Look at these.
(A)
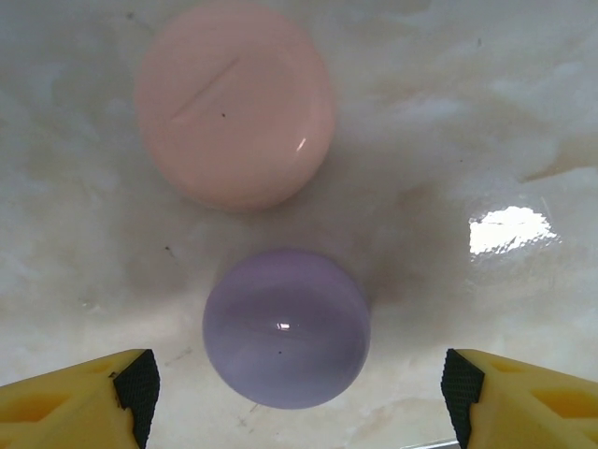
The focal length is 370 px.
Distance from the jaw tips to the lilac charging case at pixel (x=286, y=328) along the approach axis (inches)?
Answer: 0.3 in.
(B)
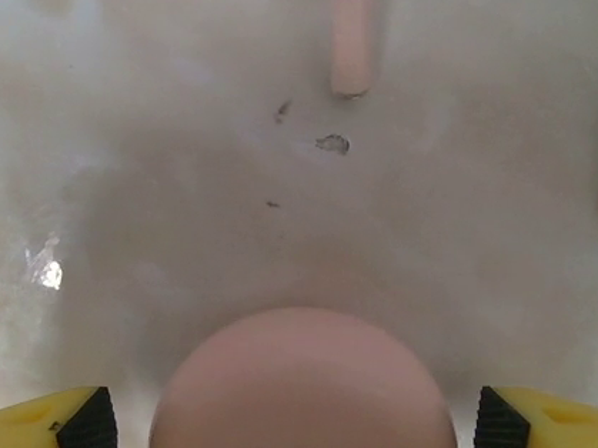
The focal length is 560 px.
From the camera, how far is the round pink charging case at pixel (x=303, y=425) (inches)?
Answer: 3.2 in.
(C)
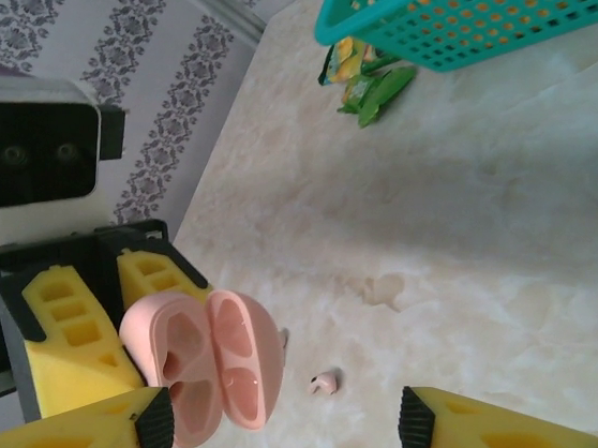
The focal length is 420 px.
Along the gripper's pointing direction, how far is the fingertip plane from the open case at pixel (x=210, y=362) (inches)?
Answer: 1.3 in.
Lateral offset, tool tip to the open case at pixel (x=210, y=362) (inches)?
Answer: 0.9 in left.
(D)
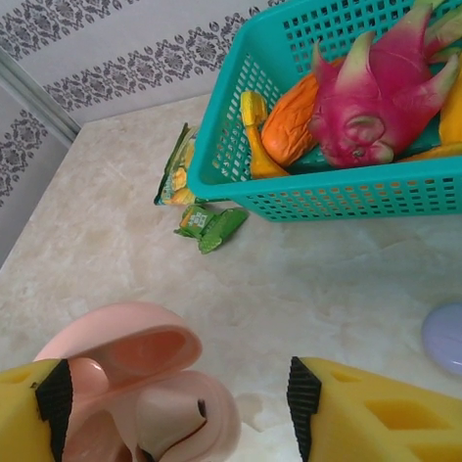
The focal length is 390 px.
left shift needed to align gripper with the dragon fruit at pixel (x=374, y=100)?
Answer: No.
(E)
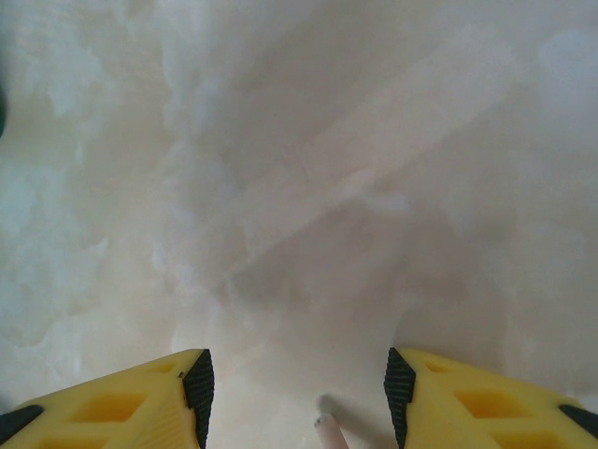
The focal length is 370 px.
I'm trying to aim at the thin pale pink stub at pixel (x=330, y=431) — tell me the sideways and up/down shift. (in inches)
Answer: 0.3 in right, 0.9 in down.
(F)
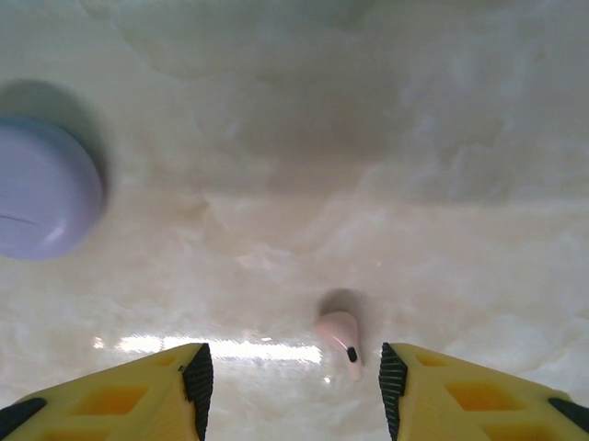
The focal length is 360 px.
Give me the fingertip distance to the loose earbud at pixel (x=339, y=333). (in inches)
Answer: 1.7 in.
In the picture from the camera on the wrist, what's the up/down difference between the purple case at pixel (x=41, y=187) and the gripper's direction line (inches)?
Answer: 1.3 in up.
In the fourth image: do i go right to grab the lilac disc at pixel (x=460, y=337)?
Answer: Yes.
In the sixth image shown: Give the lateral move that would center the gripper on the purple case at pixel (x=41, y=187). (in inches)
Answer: 3.2 in left.
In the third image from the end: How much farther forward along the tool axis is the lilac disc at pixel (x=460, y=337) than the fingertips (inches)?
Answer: 5.0 in.
